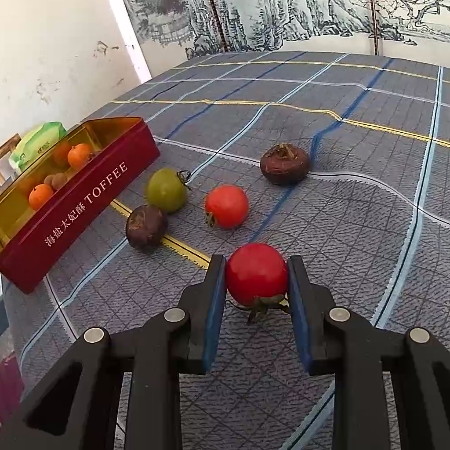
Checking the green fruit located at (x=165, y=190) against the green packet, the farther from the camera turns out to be the green packet.
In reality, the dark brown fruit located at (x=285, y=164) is forty-one millimetres wide.
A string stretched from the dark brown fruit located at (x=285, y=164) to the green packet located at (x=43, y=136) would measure five hundred one millimetres.
